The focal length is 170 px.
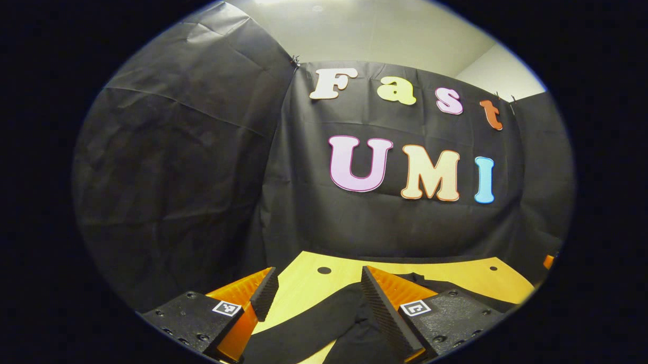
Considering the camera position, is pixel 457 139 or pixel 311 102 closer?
pixel 457 139

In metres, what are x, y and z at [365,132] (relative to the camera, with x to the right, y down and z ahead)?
(0.214, -0.287, 0.815)

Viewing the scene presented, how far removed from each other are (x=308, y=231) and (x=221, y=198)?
0.474 m

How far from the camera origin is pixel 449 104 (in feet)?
2.326

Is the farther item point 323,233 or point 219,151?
point 323,233

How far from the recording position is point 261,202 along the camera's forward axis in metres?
0.831

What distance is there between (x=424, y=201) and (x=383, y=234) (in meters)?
0.266

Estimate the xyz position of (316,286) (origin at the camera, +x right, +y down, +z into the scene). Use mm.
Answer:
(-21, 361, 419)

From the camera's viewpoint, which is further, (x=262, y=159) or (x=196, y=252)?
(x=262, y=159)

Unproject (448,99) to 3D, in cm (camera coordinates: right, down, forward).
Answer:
(77.5, -59.5, 71.1)

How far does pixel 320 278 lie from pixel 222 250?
0.398 meters

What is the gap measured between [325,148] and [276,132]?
0.311 metres

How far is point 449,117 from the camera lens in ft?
2.308

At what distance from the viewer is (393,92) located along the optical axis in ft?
2.620

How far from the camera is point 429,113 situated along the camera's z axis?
737 mm

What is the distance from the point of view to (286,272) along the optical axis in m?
0.482

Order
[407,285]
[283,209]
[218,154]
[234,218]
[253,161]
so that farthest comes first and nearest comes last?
[283,209] > [253,161] > [234,218] > [218,154] > [407,285]

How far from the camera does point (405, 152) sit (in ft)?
2.444

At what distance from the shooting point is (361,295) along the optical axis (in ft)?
1.148

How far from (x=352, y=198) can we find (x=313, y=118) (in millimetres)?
554

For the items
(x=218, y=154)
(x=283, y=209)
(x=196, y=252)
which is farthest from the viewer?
(x=283, y=209)

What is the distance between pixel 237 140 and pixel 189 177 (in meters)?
0.284

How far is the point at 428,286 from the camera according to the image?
390mm
